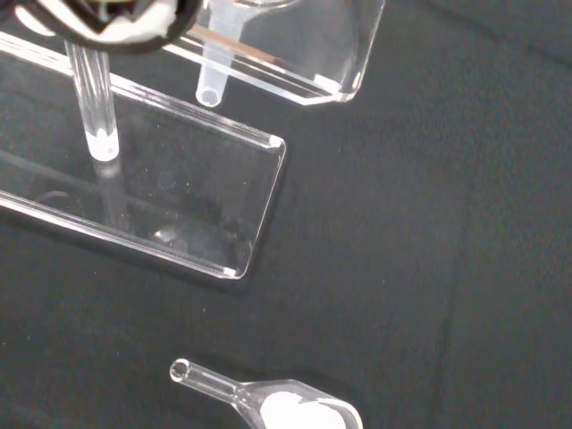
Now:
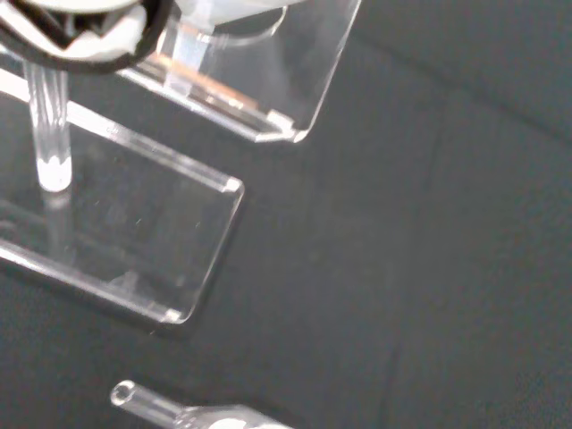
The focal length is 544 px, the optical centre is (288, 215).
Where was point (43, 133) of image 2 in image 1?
[89, 108]
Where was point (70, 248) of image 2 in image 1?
[125, 215]
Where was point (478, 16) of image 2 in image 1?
out of view
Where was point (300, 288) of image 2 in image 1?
[350, 238]
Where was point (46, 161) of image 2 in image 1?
[94, 133]
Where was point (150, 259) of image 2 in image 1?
[202, 220]
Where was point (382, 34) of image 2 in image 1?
out of view
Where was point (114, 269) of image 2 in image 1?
[169, 231]
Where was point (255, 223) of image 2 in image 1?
[300, 178]
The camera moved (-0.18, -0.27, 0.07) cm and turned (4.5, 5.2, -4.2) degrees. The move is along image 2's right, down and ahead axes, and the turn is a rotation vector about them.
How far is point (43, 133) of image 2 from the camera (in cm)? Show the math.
In image 1: (89, 108)
Lens distortion: small
Corrected for the turn = (89, 108) rotated by (-4.5, -5.2, 4.2) degrees = (41, 132)
Shift in x = 41 − 43 = -2 px, too small to triangulate
Depth by eye ≈ 26.8 cm
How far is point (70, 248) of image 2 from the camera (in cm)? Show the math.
In image 1: (125, 215)
Lens distortion: small
Corrected for the turn = (125, 215) rotated by (-4.5, -5.2, 4.2) degrees = (68, 244)
Shift in y = 244 − 248 = -4 px, too small to triangulate
Depth by eye ≈ 30.9 cm
